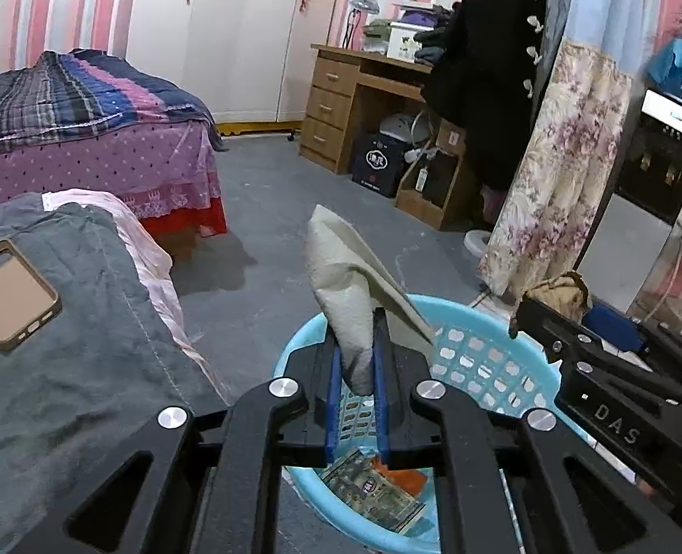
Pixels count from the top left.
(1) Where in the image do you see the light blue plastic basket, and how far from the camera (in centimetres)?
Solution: (490, 374), 32.6 cm
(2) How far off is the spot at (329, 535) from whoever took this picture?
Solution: 15.5 cm
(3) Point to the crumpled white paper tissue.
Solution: (351, 281)
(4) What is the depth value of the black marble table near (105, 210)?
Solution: I can't tell, because I don't see any black marble table.
